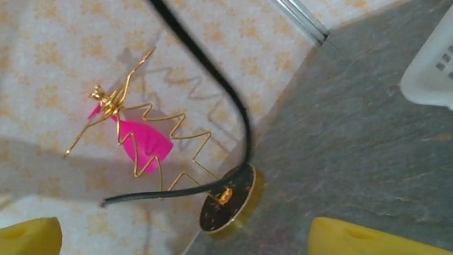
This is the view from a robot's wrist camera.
Can you tell me the distance from the gripper's fingers to the white basket seen at (427, 79)?
a: 150 mm
b: 35 mm
c: 73 mm
d: 310 mm
=> d: 310 mm
